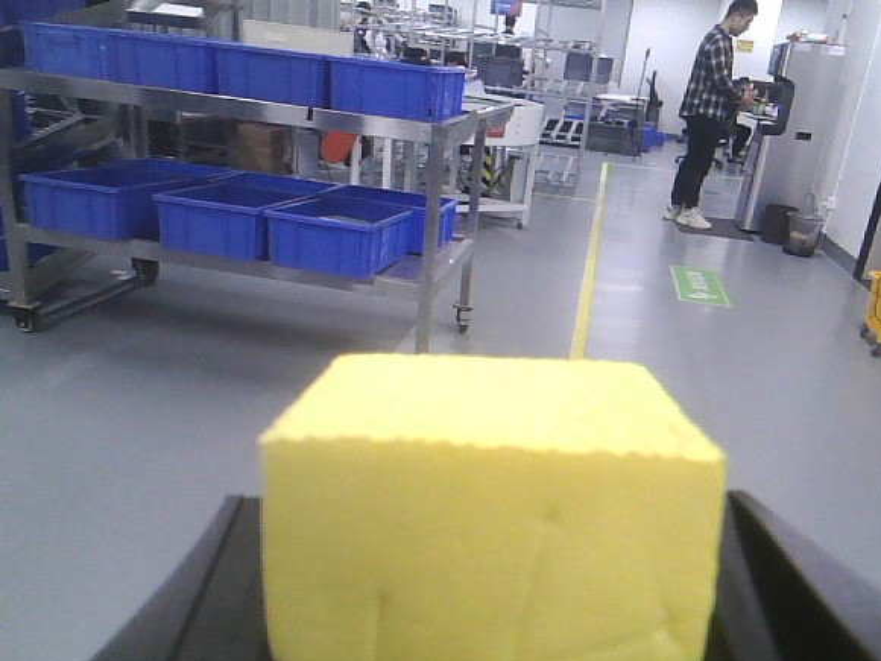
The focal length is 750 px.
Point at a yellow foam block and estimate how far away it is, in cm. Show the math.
Location: (494, 547)
Edges: (262, 541), (719, 541)
Apparent size = 719 - 262 = 457 px
Actual size ≈ 4.7 cm
Depth = focal length · actual size / apparent size = 750 · 4.7 / 457 = 7.7 cm
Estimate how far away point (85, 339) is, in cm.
271.1
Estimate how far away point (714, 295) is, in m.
3.923
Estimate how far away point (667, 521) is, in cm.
7.8
